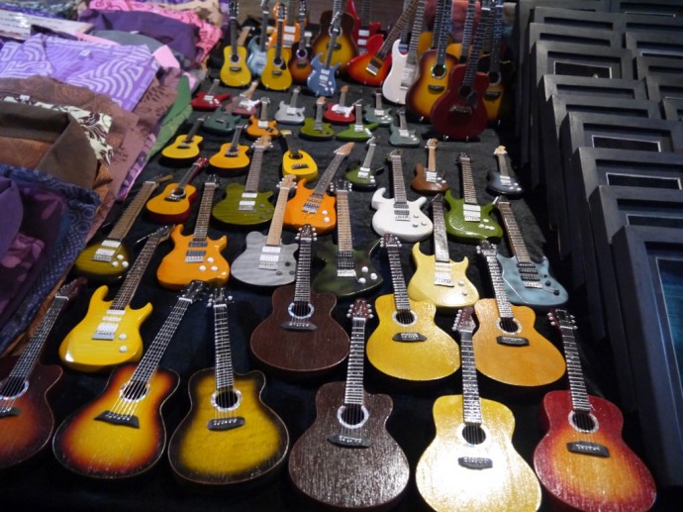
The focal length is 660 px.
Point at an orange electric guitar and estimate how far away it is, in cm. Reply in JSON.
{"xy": [196, 251], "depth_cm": 78.9}
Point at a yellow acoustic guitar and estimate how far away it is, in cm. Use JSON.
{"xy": [410, 332], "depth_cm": 67.6}
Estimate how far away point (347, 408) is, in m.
0.604
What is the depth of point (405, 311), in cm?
70.2
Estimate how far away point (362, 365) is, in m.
0.639
